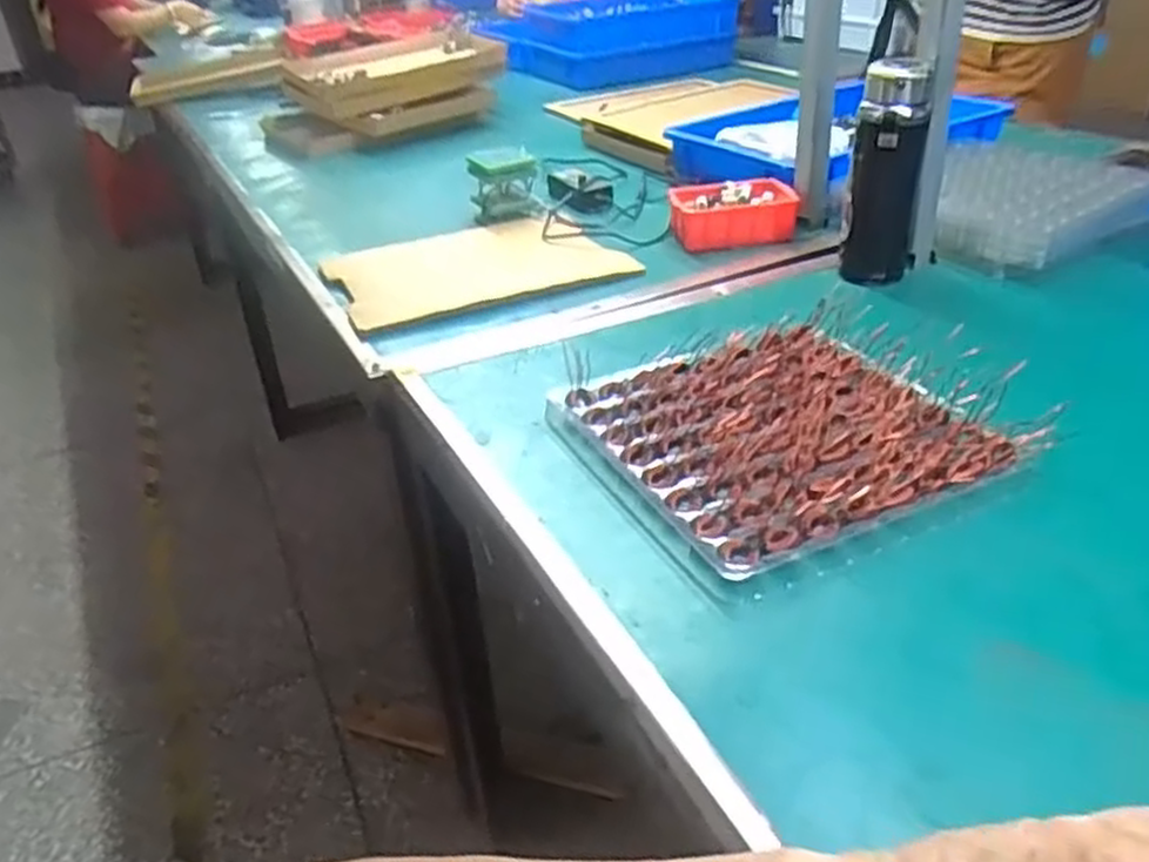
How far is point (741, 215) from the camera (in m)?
1.107
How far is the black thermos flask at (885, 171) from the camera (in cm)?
96.0
